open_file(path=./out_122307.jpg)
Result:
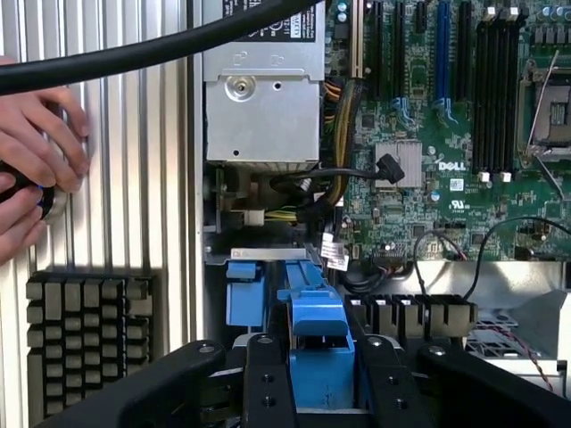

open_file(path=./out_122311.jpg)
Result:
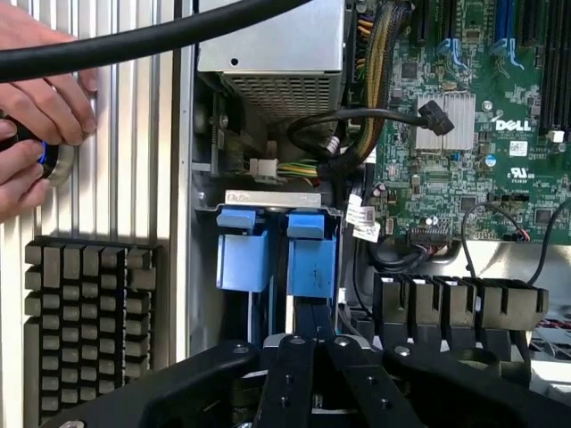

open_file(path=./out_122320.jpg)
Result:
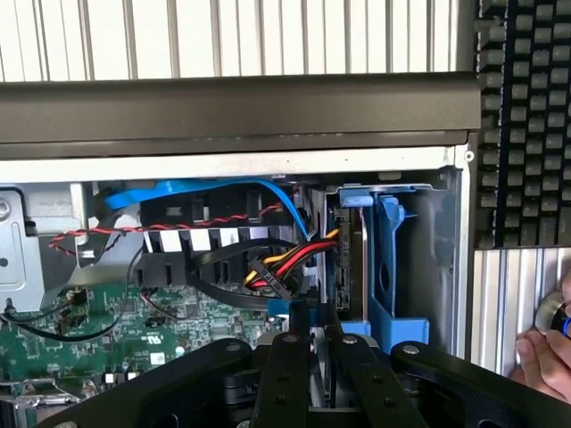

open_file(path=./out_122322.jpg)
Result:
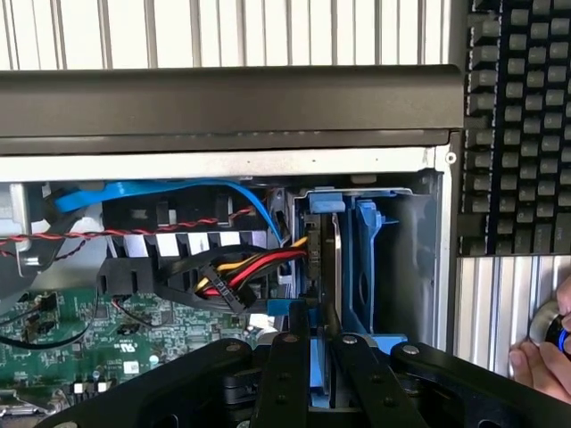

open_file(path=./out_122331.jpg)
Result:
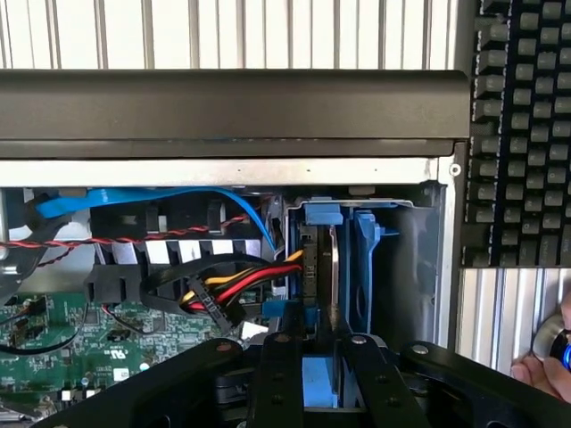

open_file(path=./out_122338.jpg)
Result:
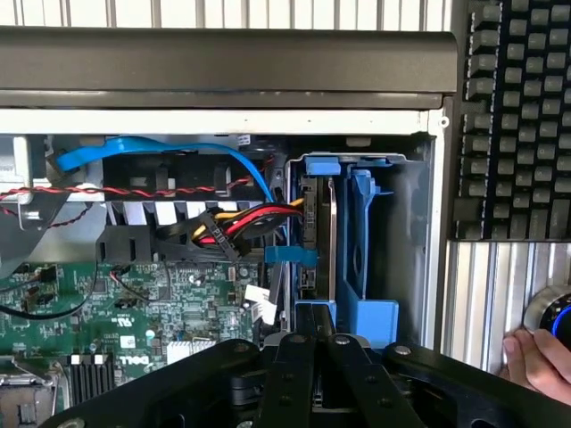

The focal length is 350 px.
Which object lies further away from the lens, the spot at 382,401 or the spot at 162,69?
spot at 162,69

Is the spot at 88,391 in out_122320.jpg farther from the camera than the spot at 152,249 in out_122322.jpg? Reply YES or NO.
YES

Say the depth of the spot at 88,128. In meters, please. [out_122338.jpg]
0.156

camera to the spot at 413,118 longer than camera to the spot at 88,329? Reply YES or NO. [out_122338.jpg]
NO

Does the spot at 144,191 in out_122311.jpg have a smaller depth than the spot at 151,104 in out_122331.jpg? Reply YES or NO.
NO

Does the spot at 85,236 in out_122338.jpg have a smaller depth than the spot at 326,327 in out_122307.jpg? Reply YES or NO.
NO

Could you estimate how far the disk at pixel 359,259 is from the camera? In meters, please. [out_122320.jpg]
0.196

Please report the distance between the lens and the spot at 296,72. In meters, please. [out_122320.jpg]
0.339

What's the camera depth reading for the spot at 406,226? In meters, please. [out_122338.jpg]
0.210

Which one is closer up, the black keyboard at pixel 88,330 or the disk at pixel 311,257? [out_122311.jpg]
disk

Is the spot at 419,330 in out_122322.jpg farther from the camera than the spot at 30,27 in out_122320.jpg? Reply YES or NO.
NO

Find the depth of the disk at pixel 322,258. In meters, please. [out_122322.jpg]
0.178

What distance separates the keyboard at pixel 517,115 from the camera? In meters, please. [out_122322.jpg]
0.292

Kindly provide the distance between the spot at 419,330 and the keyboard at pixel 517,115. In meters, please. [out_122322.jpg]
0.217

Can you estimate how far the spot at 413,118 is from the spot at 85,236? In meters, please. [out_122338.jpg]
0.303

